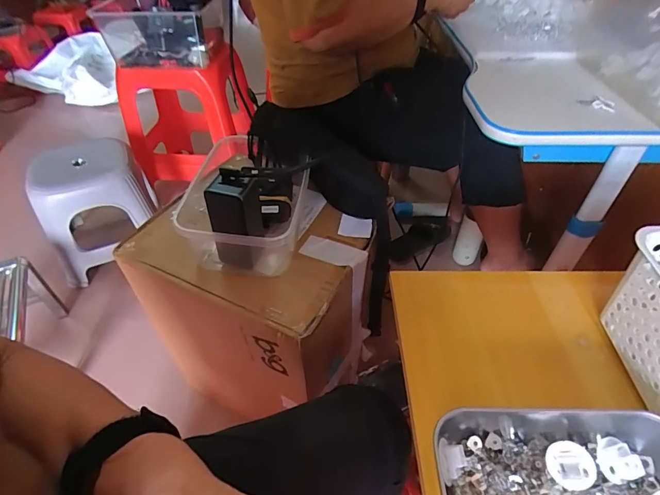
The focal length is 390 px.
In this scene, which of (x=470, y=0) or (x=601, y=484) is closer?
(x=601, y=484)

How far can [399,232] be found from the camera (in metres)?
1.25

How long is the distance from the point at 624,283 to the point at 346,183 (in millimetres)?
423

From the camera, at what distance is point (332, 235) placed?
621 mm

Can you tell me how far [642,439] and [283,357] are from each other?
1.276ft

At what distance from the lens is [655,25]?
1.885ft

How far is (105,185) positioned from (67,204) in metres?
0.11

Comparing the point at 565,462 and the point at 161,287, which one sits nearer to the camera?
the point at 565,462

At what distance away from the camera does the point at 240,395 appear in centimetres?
76.5

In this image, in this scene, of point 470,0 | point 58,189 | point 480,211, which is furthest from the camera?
point 58,189

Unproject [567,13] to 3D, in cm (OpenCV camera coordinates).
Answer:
(44.1, -43.3, 71.3)

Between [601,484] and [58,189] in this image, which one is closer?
[601,484]

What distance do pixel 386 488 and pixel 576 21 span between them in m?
0.83

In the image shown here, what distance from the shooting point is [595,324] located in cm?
42.1

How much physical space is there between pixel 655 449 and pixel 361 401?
25.7cm

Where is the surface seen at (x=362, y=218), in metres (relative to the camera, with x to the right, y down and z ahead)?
(0.053, -0.047, 0.633)

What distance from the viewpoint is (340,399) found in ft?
1.41

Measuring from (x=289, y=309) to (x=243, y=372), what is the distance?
270mm

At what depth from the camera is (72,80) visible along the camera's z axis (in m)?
2.17

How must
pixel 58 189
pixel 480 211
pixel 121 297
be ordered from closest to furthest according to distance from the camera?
pixel 480 211 < pixel 58 189 < pixel 121 297

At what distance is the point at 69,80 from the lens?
2172 mm

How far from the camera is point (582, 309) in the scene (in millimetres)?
429

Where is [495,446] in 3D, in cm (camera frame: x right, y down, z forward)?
(13.6, 16.4, 31.7)
